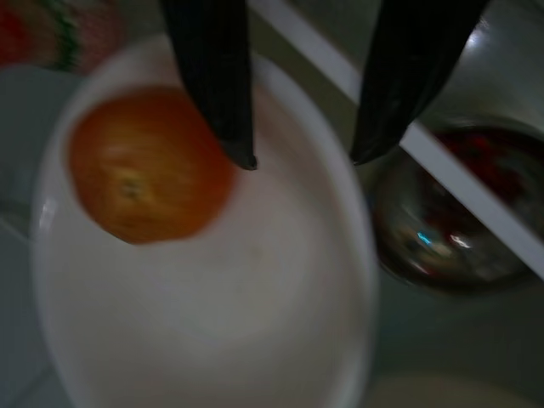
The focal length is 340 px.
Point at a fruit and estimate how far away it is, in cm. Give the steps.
Position in the image: (147, 173)
Opposite edges: (103, 102), (190, 235)
Size in the image = √((190 − 103)² + (235 − 102)²) = 159 px
Physical size ≈ 5.9 cm
Depth = focal length × physical size / size in the image = 340 × 5.9 / 159 = 12.6 cm
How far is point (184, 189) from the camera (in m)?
0.124
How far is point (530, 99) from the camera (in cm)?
30.2
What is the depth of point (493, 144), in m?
0.290
